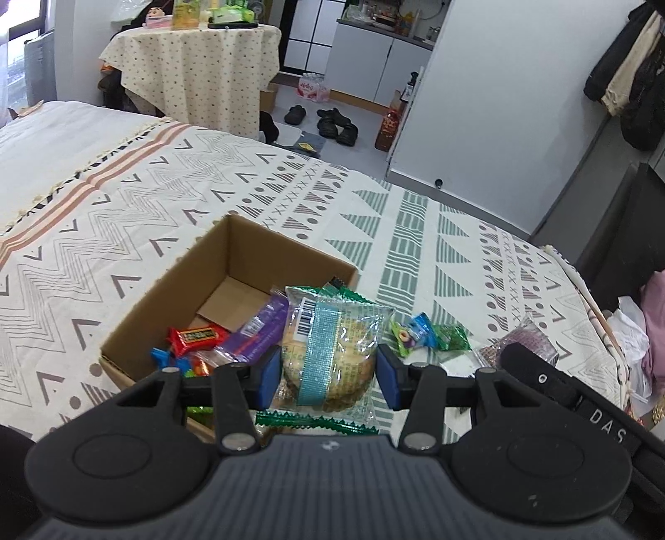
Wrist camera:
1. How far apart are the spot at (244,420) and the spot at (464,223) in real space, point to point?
632 millimeters
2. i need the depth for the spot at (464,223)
601 millimeters
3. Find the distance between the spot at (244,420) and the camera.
67 millimeters
